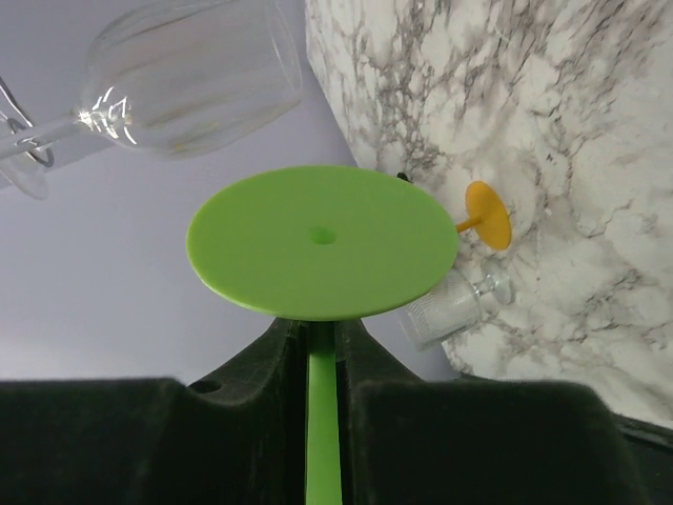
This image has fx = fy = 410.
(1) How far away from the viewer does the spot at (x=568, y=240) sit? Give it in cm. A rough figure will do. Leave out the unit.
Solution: 31
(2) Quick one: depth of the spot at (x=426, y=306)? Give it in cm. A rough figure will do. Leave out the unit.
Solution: 41
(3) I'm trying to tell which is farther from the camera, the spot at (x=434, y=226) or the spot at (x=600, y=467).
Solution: spot at (x=434, y=226)
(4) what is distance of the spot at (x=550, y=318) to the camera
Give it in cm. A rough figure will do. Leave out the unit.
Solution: 38
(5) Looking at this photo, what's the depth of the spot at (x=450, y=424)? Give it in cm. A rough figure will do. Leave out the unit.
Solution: 3
